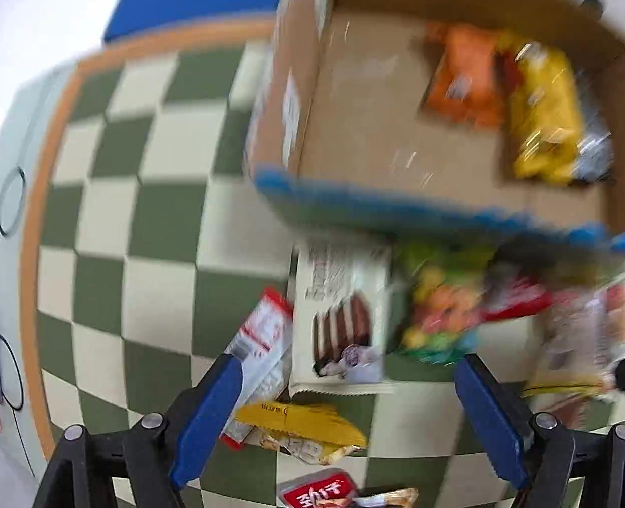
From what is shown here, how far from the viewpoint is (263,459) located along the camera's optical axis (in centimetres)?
21.4

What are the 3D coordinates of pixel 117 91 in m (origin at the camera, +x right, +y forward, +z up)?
(-0.219, 0.254, 0.180)

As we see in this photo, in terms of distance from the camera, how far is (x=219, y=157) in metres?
0.24

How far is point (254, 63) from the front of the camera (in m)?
0.24

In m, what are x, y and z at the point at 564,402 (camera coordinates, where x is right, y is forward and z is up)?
(0.234, 0.192, -0.138)

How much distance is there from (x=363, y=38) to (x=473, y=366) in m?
0.27

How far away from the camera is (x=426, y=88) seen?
8.62 inches

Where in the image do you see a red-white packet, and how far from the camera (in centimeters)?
(265, 337), 21.9 centimeters

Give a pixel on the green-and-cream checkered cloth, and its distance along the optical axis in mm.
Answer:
(144,212), 238 mm

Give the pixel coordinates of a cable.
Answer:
[22, 383]

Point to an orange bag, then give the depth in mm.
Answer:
(465, 76), 191 mm

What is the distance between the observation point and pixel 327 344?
0.665ft

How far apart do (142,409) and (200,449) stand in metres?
0.21

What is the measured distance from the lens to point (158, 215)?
0.775 feet

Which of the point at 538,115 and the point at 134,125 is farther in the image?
the point at 134,125

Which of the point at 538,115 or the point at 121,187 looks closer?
the point at 538,115

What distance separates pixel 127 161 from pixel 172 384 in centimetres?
20.4

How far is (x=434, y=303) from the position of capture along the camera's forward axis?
19.6 cm

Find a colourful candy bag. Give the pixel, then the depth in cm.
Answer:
(440, 317), 19.5 cm

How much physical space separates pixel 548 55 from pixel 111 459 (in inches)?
14.87

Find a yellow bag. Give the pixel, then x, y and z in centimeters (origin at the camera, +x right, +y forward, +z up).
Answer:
(546,126), at (17.7, 17.3, 10.4)

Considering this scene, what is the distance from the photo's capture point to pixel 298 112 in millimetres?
186
